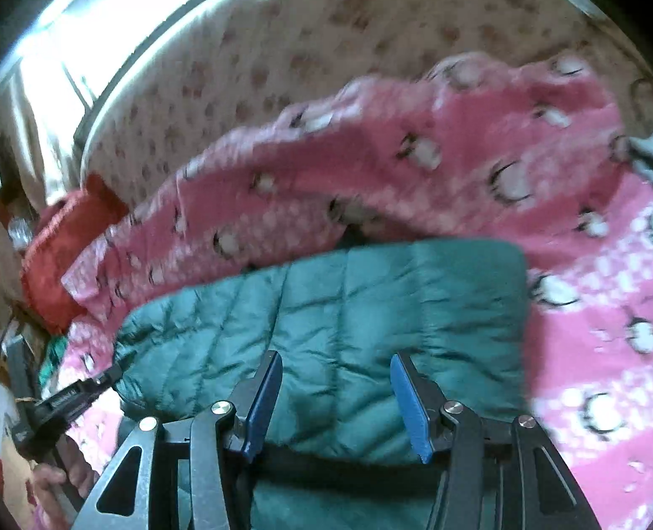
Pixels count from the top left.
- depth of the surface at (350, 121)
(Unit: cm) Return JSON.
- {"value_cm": 23.5}
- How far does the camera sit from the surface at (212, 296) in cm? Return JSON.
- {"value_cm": 24.2}
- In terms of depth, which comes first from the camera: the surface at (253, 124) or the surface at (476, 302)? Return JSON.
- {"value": "surface at (476, 302)"}
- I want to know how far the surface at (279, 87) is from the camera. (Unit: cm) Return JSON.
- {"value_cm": 27.7}
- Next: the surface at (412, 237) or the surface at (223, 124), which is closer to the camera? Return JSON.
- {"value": "surface at (412, 237)"}
